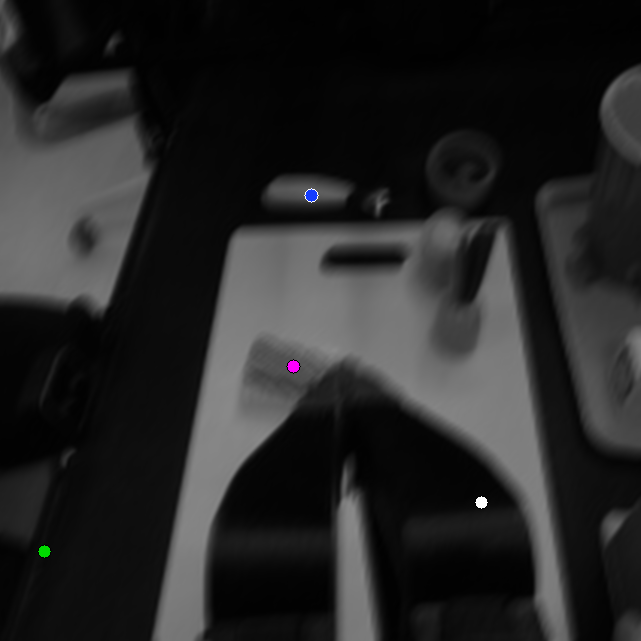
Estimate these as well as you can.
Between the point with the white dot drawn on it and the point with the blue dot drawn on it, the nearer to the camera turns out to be the point with the white dot drawn on it.
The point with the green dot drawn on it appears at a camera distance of 35.9 cm.
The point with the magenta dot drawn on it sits 37.5 cm from the camera.
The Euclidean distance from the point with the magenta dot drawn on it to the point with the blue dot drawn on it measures 17.7 cm.
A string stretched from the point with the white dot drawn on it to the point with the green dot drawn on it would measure 38.6 cm.
